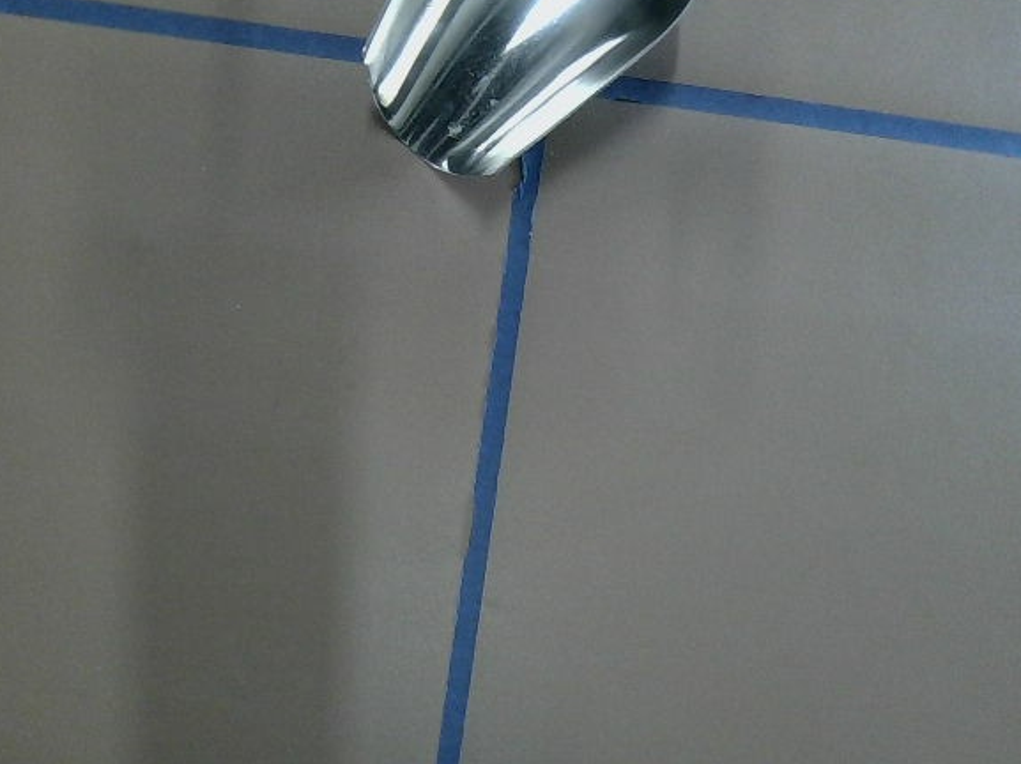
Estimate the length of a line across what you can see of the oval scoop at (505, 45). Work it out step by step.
True size ≈ 11.0 cm
Endpoints: (367, 45), (652, 45)
Size in the image = 652 − 367 = 285 px
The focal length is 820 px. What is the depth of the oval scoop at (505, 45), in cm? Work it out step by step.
Depth = focal length × true size / size in the image = 820 × 11.0 / 285 = 31.6 cm
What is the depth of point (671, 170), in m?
0.340
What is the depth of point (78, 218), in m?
0.334
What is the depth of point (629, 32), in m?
0.309
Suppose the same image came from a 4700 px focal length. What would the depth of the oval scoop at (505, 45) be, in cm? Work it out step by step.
Depth = focal length × true size / size in the image = 4700 × 11.0 / 285 = 181.4 cm
